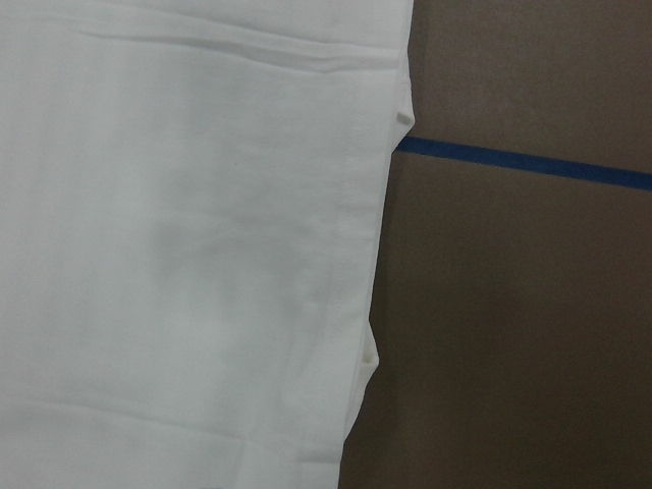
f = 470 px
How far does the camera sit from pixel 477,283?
27.5 cm
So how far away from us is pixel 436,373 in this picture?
27.1 cm
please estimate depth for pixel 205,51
29.5 cm
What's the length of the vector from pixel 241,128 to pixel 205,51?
5.6 cm
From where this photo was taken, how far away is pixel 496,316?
27.3 cm
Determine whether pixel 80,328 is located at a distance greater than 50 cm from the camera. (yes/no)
No
